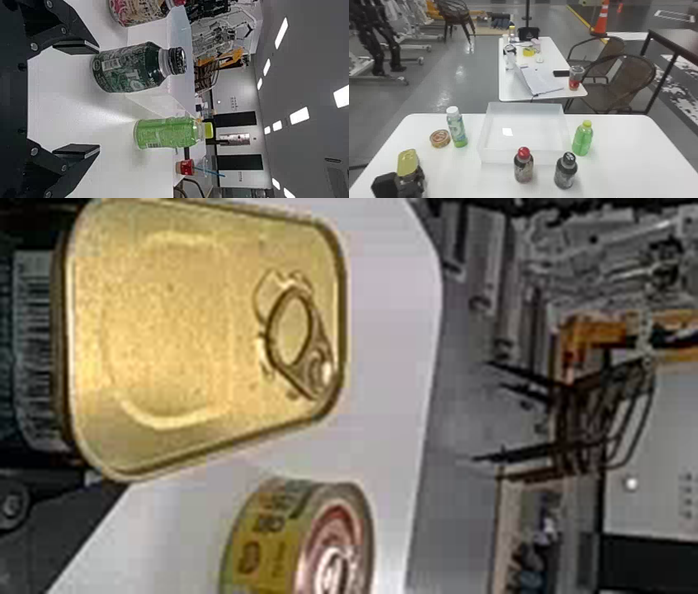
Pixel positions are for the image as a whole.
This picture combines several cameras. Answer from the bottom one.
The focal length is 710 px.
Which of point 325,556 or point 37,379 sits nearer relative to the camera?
point 37,379

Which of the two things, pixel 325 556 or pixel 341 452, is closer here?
pixel 325 556

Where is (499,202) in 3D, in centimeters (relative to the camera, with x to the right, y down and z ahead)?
(56.8, -72.9, 257.7)

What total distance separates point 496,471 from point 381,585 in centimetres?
387.0

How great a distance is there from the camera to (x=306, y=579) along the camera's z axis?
274mm

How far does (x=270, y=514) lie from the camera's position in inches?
11.18

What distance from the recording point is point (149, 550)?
24.1cm

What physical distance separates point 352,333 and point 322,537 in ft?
0.402

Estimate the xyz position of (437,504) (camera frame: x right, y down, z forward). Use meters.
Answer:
(0.418, 0.496, 3.317)

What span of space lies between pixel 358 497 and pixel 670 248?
348.6cm

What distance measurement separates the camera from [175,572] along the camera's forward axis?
9.98 inches

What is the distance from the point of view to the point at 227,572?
27.5cm

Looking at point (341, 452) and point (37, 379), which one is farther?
point (341, 452)

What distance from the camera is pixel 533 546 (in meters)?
4.678

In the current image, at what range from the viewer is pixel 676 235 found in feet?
10.993

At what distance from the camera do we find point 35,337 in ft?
0.448

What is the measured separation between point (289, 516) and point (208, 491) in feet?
0.109

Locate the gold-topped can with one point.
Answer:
(201, 337)
